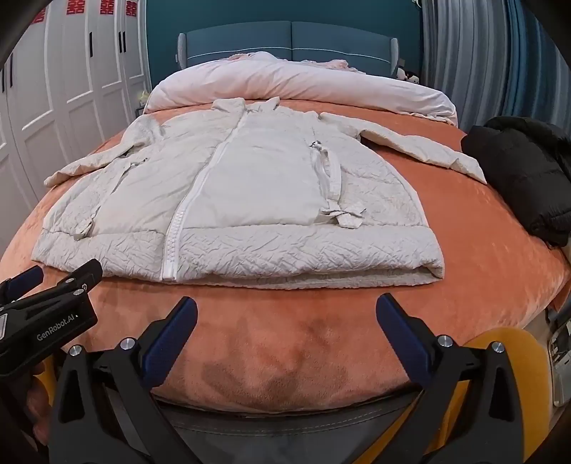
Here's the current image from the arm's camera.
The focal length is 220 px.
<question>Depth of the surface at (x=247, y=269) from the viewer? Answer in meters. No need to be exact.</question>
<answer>approximately 0.15 m</answer>
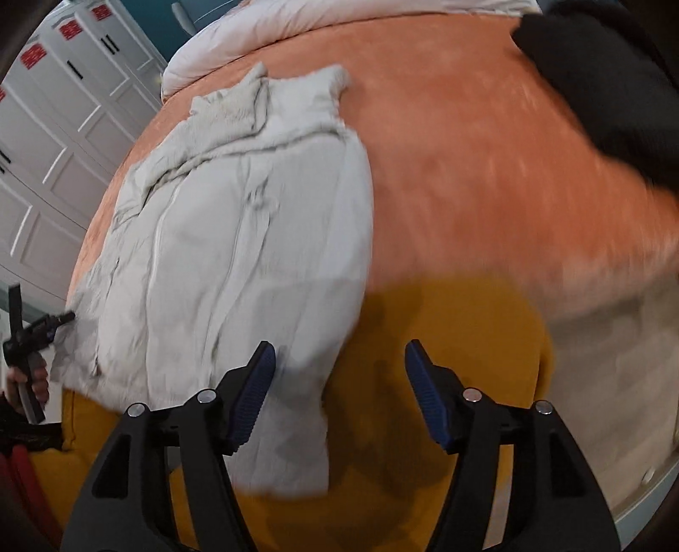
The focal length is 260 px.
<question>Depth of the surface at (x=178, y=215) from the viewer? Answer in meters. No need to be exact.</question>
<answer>approximately 0.24 m</answer>
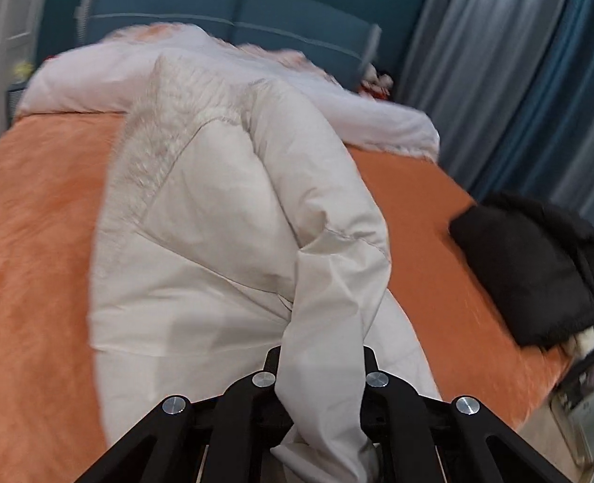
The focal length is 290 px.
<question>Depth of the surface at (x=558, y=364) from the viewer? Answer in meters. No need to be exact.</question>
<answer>approximately 0.43 m</answer>
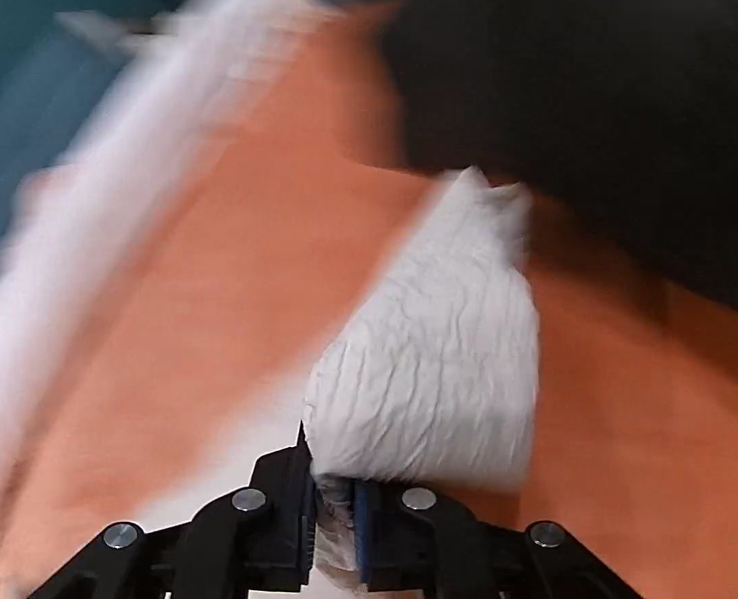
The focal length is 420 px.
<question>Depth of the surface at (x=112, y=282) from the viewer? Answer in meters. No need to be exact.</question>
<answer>approximately 0.55 m</answer>
